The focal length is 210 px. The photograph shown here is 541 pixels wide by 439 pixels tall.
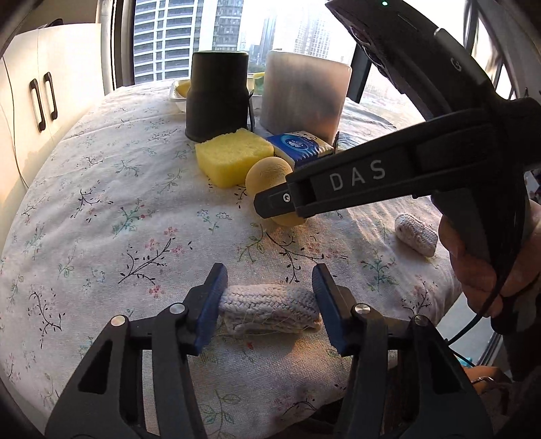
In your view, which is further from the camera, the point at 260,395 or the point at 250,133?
the point at 250,133

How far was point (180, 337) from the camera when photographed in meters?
0.063

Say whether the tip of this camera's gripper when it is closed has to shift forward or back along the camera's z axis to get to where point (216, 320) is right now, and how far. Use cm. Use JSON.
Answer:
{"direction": "back", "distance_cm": 4.2}

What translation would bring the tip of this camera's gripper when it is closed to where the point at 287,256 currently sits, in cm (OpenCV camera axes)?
(1.4, -0.6, 1.8)

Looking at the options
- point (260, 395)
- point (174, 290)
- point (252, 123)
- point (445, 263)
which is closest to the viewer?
point (260, 395)

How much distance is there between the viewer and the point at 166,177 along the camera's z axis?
18.6 centimetres

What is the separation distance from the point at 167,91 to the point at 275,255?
49.8 centimetres

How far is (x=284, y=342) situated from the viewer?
0.336 ft

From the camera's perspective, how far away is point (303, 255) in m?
0.150

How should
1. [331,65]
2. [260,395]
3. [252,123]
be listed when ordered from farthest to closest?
[252,123] → [331,65] → [260,395]

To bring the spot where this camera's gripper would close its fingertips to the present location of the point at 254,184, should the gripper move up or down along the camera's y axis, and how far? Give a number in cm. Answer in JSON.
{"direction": "up", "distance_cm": 5.9}

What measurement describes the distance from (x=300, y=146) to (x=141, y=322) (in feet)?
0.669

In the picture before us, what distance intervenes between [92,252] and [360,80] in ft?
3.907

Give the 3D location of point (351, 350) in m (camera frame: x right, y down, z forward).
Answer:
(0.031, 0.050, 0.061)

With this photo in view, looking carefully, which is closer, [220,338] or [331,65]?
[220,338]

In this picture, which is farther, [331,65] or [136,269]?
[331,65]

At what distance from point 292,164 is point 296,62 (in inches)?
5.14

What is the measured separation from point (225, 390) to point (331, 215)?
0.523 ft

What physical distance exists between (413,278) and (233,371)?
15.6cm

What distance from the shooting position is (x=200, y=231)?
0.150m

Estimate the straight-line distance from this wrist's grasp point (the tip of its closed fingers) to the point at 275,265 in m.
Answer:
0.012

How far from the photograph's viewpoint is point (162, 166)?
199 millimetres

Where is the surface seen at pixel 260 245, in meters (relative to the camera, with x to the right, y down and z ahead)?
(-0.006, 0.021, 0.150)

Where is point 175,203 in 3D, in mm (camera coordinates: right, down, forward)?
(-79, -11, 165)

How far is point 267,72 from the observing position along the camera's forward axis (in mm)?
235

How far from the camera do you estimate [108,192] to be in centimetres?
16.1

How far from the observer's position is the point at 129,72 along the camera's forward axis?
0.572 m
